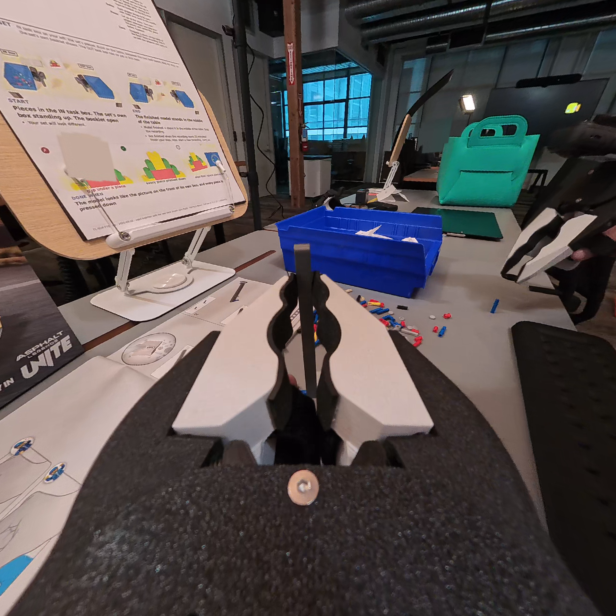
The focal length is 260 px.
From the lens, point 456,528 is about 4 centimeters away.
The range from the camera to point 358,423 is 7 centimeters.
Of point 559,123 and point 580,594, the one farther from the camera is point 559,123.
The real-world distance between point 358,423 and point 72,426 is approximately 31 centimeters.
